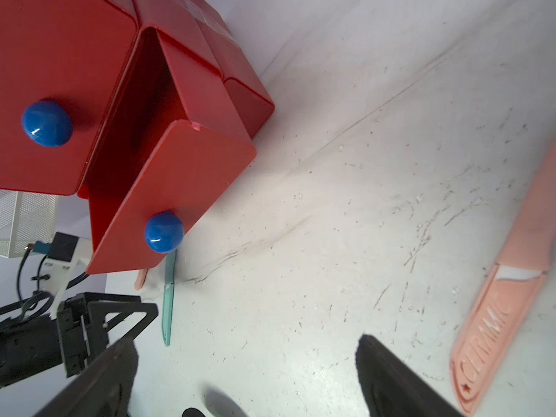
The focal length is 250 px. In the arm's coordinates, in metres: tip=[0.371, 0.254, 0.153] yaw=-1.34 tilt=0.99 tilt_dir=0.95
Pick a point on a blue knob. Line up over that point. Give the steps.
Blue knob: at (46, 122)
Spot straight below the gripper: (370, 310)
Gap right in the picture: about -0.140 m
Gap up in the picture: about 0.123 m
Picture right, in the arm's axes = (cos(yaw), sin(yaw)) = (cos(-1.34), sin(-1.34)) = (0.229, -0.973)
Picture up, in the arm's axes = (-sin(yaw), cos(yaw)) = (0.973, 0.229)
Move = gap right * picture right + gap up * picture up = -0.140 * (0.229, -0.973) + 0.123 * (0.973, 0.229) = (0.088, 0.164) m
New position = tip + move = (0.371, 0.254) + (0.088, 0.164) = (0.459, 0.418) m
Distance to move = sqrt(0.088^2 + 0.164^2) = 0.186 m
Lined up already (within 0.02 m)? 0.186 >= 0.02, so no
